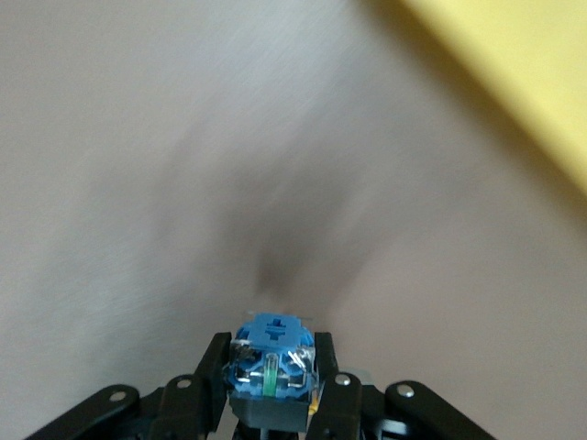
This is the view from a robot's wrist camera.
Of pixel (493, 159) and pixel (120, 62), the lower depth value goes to pixel (120, 62).
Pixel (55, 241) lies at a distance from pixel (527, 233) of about 10.3in.
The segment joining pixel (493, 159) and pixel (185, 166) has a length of 6.5in.
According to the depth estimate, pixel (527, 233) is 8.2in from the camera.
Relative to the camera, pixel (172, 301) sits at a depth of 7.7in.
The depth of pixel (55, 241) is 7.1in.
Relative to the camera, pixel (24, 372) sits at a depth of 7.7in.
